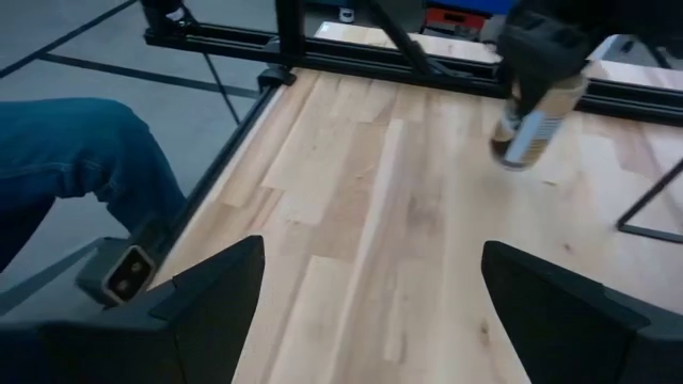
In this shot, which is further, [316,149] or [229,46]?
[229,46]

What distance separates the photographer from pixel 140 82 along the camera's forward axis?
188.1 cm

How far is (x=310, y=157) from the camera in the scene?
44.8cm

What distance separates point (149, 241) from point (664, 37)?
44.9cm

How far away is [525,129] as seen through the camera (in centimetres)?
34.1

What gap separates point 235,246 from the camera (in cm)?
9.6

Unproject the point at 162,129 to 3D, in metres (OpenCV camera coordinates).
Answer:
(-0.854, -0.311, 1.629)

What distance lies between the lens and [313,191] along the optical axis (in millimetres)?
411

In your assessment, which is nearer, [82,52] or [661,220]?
[661,220]

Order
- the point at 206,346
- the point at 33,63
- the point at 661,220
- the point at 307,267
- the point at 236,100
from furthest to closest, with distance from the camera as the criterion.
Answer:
the point at 33,63, the point at 236,100, the point at 661,220, the point at 307,267, the point at 206,346

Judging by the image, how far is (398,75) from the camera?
0.563 m

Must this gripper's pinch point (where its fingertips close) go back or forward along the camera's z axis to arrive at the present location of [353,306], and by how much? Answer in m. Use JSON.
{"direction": "forward", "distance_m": 0.211}

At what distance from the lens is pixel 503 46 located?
259 millimetres

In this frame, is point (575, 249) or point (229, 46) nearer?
point (575, 249)

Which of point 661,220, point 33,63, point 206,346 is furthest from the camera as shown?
point 33,63

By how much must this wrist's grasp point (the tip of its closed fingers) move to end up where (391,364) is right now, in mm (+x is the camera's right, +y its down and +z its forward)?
(30, 123, 179)

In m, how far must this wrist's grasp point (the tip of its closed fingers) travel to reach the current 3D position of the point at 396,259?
0.253

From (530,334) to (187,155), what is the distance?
1626mm

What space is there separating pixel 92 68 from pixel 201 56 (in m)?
0.598

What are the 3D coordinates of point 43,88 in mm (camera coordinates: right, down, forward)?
(-1591, -570, 1819)

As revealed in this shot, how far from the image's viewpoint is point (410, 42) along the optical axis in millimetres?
523

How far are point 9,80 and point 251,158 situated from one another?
225.2 centimetres

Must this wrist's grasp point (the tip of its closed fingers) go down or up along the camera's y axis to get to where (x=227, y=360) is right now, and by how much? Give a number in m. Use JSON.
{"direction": "down", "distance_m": 0.021}

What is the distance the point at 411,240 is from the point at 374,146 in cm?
15.2

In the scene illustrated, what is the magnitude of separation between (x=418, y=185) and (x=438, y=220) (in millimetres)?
55

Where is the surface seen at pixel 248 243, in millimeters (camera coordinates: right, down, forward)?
(-27, 14, 99)

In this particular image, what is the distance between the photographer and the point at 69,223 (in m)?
1.250
